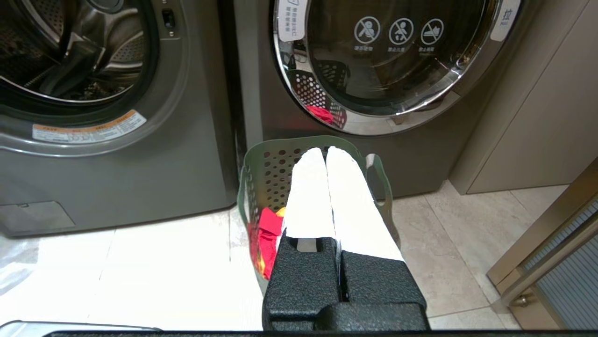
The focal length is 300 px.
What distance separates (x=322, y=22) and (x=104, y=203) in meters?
0.71

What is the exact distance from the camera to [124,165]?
0.73 meters

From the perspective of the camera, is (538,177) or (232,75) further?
(538,177)

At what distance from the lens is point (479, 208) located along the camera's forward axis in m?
1.02

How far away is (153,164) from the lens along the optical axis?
753 mm

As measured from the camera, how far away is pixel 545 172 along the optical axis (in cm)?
104.2

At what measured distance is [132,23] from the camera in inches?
37.91

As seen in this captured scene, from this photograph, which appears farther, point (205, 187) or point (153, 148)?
point (205, 187)

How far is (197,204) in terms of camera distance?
2.917ft

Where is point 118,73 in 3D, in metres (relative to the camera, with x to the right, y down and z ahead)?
(-0.629, -0.322, 1.023)

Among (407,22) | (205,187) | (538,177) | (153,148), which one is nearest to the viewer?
(407,22)

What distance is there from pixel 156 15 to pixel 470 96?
75.4 centimetres

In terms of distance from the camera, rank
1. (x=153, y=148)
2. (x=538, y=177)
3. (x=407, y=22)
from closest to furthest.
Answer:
(x=407, y=22) → (x=153, y=148) → (x=538, y=177)

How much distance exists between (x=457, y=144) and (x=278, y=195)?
55.1 cm

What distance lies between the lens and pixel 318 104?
0.70m

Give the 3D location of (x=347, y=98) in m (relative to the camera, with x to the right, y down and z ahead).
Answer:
(0.110, -0.161, 0.714)

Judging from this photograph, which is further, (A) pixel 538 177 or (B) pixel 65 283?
(A) pixel 538 177

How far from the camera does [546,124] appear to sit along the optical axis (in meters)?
0.88

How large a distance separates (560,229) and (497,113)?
370mm

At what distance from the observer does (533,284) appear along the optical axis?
2.052ft

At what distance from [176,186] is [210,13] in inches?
17.90

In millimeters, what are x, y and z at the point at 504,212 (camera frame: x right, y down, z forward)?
(690, 155, 1011)

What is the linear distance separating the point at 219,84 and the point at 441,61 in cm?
51.3
